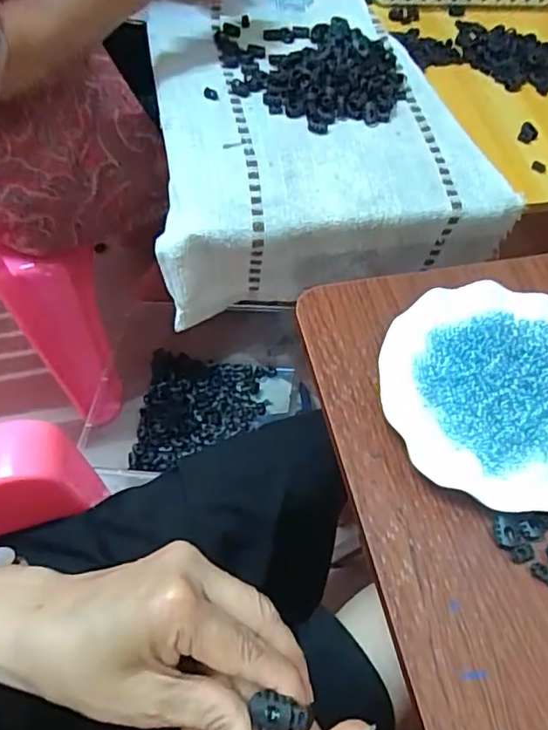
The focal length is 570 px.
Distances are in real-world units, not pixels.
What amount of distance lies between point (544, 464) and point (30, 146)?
24.09 inches

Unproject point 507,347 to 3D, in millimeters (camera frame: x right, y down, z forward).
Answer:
(178, -13, 414)

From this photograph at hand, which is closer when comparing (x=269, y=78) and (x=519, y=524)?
(x=519, y=524)

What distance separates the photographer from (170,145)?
0.608m

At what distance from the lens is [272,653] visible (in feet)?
0.834

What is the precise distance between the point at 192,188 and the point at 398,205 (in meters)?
0.209

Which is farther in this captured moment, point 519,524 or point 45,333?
point 45,333

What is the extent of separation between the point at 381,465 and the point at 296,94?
1.488ft

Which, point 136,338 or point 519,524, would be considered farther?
point 136,338

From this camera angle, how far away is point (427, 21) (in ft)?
2.565

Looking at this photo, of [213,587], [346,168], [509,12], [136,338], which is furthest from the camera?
[136,338]

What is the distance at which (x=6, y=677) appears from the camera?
0.255 m

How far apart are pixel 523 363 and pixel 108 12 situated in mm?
529

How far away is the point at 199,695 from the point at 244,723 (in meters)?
0.023

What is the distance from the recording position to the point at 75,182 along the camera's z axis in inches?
27.13

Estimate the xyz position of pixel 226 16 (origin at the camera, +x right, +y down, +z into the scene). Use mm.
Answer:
(-57, -444, 738)

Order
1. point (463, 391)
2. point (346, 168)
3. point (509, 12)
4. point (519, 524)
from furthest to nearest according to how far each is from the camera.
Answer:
point (509, 12), point (346, 168), point (463, 391), point (519, 524)

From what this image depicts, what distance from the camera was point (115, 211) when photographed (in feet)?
2.407

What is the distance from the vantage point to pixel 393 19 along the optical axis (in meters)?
0.770

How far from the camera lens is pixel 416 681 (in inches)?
12.55

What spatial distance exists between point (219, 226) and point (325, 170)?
0.446 feet

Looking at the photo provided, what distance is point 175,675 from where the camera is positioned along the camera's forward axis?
246mm

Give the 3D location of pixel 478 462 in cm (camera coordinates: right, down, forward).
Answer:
(14.2, 6.7, 37.7)
